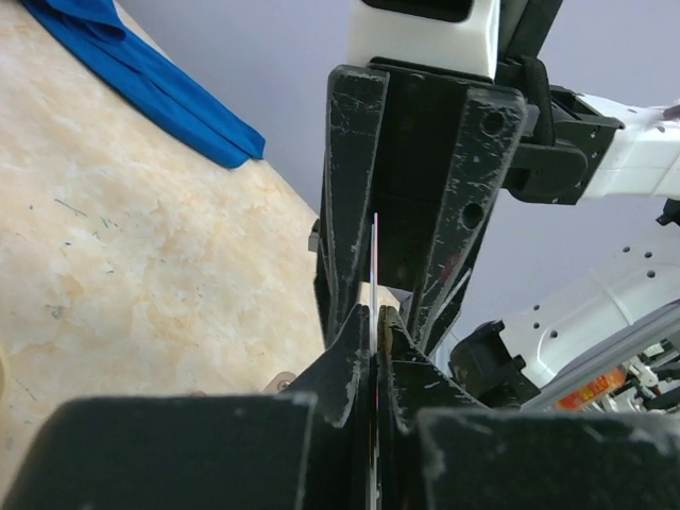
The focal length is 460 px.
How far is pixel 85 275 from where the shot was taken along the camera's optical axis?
339 mm

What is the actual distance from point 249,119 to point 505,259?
48.9 centimetres

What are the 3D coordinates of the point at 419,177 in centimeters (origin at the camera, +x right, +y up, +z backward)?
(3.3, 3.2, -18.7)

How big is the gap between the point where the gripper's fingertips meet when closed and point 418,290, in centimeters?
2.4

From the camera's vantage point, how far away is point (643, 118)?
0.29 m

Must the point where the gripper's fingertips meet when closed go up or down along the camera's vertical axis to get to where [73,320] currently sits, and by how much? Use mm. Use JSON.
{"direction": "down", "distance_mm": 23}

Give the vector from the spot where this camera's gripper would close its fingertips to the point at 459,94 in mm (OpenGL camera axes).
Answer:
(33, 78, -17)

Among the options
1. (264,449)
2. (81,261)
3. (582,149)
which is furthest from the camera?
(81,261)

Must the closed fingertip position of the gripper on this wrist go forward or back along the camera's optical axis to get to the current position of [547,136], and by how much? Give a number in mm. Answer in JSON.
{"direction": "forward", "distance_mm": 98}

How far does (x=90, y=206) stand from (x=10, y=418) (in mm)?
188

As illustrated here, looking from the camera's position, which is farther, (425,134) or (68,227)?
(68,227)

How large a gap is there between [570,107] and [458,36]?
0.520 ft

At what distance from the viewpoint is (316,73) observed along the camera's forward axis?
2.378ft

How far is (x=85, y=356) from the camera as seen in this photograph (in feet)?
0.98

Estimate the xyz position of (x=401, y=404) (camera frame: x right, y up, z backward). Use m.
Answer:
(0.010, -0.023, -0.071)

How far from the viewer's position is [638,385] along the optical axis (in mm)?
1240

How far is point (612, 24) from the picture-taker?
0.58 meters

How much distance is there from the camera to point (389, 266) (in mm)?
215

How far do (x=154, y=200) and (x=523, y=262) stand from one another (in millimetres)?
580

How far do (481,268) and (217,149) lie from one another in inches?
18.42

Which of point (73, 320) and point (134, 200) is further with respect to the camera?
point (134, 200)

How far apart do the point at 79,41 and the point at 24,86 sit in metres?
0.14

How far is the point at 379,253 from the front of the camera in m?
0.21

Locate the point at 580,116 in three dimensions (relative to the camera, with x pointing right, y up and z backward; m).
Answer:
(0.148, 0.085, -0.270)

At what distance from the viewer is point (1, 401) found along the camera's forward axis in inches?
8.28

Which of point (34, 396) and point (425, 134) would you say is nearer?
point (425, 134)

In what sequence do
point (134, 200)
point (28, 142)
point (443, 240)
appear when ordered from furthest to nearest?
point (134, 200) > point (28, 142) > point (443, 240)
